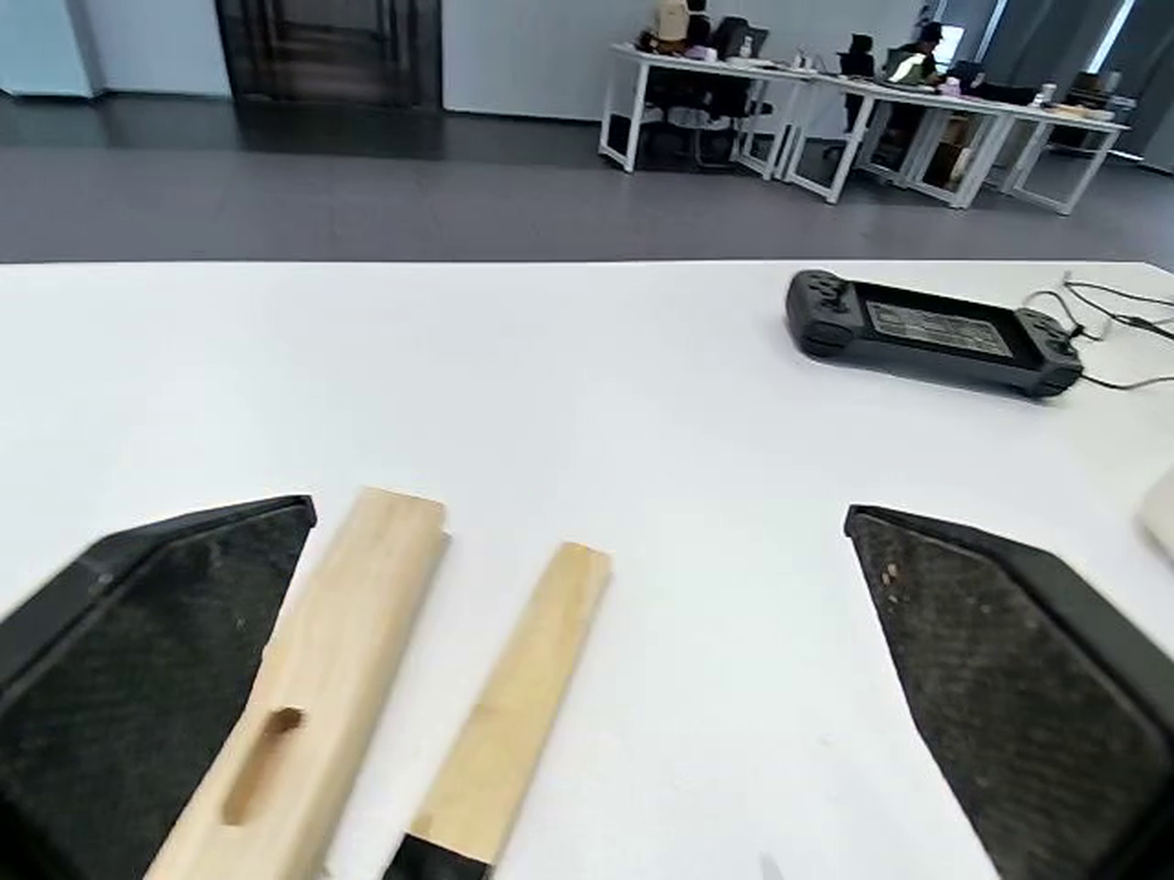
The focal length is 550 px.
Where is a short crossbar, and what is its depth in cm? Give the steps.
Location: (507, 726)
Edges: (475, 707), (544, 741)
Size in pixels = sqrt((544 - 475)^2 + (741 - 707)^2) = 77 px
Real size ≈ 2.4 cm
Depth = focal length * real size / size in pixels = 550 * 2.4 / 77 = 17.1 cm
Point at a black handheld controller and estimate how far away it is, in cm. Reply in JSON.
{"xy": [929, 334], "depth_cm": 41.2}
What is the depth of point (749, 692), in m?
0.193
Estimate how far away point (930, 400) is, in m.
0.383
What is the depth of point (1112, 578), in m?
0.260
